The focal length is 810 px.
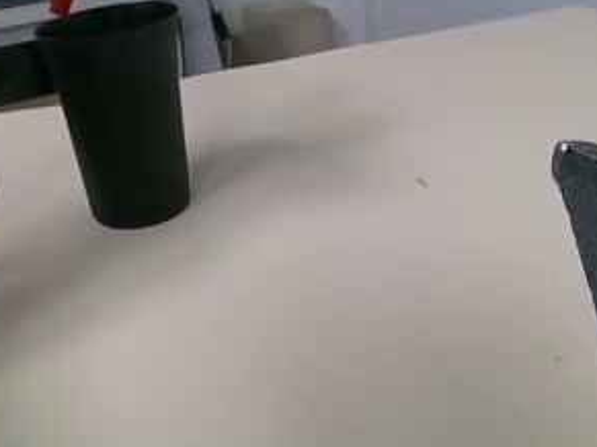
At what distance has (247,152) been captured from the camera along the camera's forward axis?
53.8cm

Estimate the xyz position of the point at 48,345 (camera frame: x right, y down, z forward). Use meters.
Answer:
(-0.110, 0.054, 0.352)

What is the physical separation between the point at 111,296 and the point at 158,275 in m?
0.027

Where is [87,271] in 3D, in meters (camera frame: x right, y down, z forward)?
(-0.109, 0.025, 0.412)

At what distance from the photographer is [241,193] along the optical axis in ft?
1.589

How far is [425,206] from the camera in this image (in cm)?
44.7

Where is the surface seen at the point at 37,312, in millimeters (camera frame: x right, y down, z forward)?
(-124, 43, 377)

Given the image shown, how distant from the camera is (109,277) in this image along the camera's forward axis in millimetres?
406

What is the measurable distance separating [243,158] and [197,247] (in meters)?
0.116

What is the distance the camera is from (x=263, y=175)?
50.3 cm

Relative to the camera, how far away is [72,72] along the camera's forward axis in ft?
1.320

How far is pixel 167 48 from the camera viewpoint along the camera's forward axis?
0.418 metres

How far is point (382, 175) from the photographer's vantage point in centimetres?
48.8

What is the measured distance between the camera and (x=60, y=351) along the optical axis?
0.348 meters
